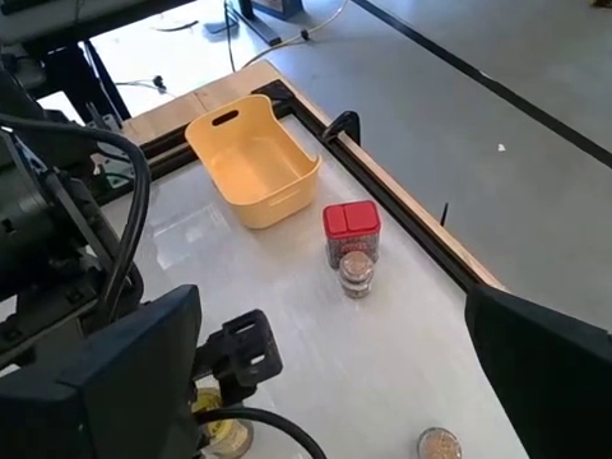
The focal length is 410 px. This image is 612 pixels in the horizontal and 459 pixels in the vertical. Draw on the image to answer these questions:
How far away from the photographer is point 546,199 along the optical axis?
163.4cm

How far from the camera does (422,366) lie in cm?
47.3

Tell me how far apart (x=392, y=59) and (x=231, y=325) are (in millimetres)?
2235

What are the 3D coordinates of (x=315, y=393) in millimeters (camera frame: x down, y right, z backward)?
(185, 10, -465)

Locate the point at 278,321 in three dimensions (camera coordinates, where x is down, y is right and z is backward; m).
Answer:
(0.116, -0.035, -0.519)

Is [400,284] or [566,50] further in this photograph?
[566,50]

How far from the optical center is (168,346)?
8.5cm

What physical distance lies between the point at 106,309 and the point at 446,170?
5.714 ft

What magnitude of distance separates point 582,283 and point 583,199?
0.386m

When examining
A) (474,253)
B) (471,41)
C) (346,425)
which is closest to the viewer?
(346,425)

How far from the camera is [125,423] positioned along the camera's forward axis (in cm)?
6.9

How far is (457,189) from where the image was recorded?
1704 millimetres

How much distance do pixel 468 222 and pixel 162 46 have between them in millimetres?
2070

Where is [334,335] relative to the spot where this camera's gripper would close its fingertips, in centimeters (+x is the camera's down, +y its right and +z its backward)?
(11.0, 2.7, -39.3)

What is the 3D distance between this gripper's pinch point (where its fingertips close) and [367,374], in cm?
39.7

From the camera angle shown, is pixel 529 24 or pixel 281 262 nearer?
pixel 281 262

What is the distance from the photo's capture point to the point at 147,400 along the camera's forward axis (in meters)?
0.077

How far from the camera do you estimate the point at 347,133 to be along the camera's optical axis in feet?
2.281

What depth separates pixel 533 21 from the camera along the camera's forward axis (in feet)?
7.661

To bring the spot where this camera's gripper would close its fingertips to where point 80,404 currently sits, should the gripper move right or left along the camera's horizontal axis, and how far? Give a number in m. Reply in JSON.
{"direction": "left", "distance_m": 0.040}

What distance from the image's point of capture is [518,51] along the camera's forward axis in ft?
7.186

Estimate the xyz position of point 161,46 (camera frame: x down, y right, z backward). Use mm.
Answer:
(-1125, -891, -2507)

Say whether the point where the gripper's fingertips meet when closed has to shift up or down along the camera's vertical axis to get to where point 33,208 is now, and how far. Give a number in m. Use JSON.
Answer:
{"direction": "up", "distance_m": 0.028}

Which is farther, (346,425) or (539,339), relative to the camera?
(346,425)

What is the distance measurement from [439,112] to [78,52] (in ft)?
5.287

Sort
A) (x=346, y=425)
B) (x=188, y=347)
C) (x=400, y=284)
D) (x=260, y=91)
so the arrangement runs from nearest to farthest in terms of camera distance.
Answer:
(x=188, y=347), (x=346, y=425), (x=400, y=284), (x=260, y=91)

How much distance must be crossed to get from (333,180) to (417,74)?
1768mm
